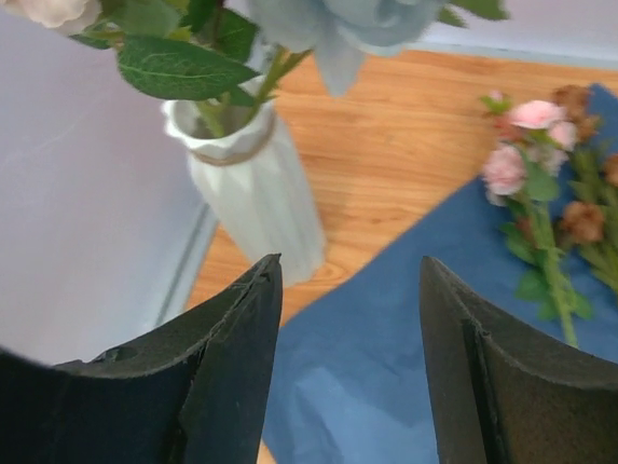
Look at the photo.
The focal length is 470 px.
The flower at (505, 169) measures 4 cm across.
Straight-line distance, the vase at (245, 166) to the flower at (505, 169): 28 cm.
